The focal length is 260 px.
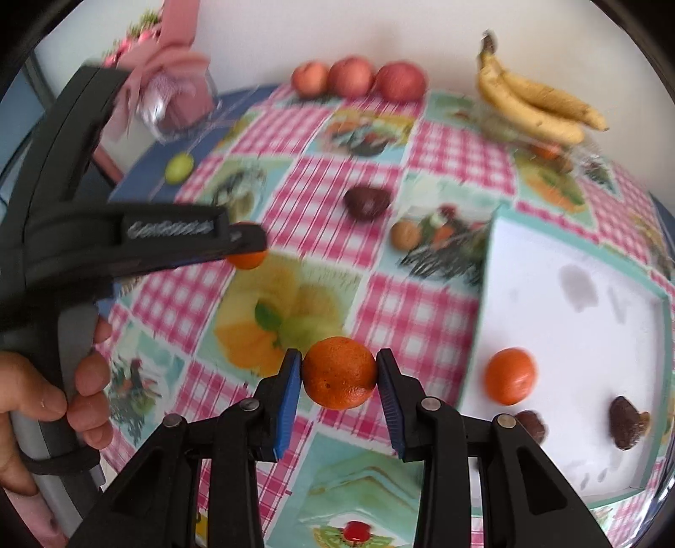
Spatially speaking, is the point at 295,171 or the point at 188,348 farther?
the point at 295,171

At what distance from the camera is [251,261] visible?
170mm

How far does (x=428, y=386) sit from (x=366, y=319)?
68 mm

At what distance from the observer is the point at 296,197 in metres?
0.251

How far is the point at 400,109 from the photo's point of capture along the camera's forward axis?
303 mm

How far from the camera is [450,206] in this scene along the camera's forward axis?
0.219 metres

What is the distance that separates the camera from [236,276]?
225 mm

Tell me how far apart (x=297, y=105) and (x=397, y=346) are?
388 millimetres

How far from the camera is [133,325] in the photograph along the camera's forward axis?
0.224 meters

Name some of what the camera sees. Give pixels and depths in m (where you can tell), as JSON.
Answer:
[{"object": "dark fruit", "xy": [532, 424], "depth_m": 0.113}, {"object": "pink bouquet", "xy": [169, 76]}]

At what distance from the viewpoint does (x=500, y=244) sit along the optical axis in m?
0.193

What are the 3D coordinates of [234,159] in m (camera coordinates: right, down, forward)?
(-0.138, -0.176, 0.301)

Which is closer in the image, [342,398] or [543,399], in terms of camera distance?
[342,398]

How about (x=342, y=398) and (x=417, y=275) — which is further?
(x=417, y=275)

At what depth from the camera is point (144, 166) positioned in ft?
1.243

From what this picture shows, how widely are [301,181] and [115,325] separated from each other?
11.20 inches

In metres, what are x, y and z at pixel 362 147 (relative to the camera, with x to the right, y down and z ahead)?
(0.030, -0.164, 0.264)

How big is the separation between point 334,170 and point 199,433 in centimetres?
26.2
